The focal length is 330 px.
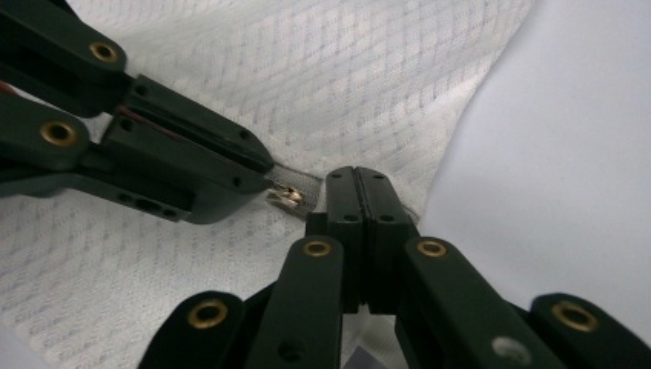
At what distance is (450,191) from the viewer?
0.118 meters

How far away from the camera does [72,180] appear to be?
0.068m

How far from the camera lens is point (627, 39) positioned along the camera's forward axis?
14.5 cm

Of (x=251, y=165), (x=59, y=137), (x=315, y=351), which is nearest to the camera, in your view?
(x=315, y=351)

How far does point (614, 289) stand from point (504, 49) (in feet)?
0.323

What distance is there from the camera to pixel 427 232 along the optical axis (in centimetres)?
11.2

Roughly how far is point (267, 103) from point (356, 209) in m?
0.078

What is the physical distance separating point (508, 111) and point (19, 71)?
15.1cm

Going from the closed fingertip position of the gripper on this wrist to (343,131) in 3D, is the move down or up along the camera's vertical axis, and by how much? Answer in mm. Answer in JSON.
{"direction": "up", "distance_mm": 26}

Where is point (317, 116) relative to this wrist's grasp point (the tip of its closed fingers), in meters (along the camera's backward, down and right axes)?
(-0.015, -0.032, -0.012)

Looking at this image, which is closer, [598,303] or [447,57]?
[598,303]

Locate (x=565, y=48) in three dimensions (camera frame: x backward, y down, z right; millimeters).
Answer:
(-144, -59, 105)

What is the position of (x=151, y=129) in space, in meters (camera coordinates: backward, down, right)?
(-0.076, -0.012, -0.040)

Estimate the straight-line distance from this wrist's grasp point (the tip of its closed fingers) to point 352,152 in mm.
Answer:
19

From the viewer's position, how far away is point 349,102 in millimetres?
127

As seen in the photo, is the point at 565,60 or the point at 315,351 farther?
the point at 565,60

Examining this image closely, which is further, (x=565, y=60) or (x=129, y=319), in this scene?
(x=565, y=60)

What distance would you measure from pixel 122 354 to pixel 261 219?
0.057 metres

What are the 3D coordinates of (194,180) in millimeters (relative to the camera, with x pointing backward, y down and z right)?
(-80, -1, -31)

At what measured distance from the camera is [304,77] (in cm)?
13.3

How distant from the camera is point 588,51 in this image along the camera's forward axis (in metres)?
0.143

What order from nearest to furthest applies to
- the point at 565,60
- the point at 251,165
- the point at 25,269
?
the point at 251,165 → the point at 25,269 → the point at 565,60

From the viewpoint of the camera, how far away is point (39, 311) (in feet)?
0.355

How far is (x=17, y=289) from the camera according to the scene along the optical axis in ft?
0.366

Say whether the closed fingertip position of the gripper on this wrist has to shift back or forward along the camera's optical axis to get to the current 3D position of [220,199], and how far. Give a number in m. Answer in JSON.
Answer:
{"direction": "back", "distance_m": 0.028}

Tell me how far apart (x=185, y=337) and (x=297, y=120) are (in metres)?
0.095

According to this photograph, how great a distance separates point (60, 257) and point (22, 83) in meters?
0.066
